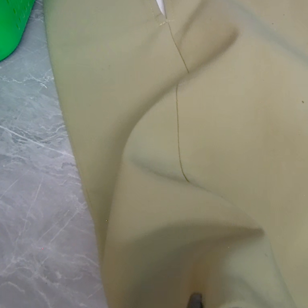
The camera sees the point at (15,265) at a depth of 20.9 cm.
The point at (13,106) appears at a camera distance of 26.1 cm.
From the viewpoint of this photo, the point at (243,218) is 18.7 cm away.
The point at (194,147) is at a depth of 21.7 cm.
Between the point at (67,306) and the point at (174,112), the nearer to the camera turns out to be the point at (67,306).
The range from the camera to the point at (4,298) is 20.2 cm.
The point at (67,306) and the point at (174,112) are 14.9 cm apart.
